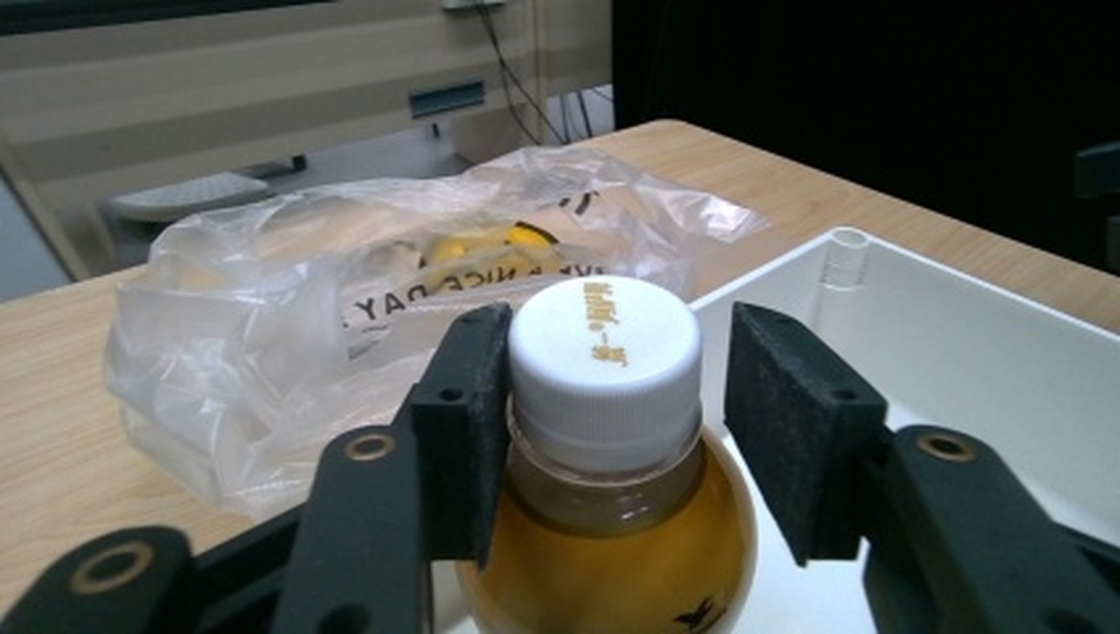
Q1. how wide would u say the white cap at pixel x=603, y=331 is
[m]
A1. Around 0.03m

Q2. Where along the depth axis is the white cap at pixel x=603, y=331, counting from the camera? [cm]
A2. Around 9cm

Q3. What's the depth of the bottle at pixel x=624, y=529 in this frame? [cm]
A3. Around 9cm

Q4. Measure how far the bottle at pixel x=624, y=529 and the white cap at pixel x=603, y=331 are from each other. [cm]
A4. Around 3cm

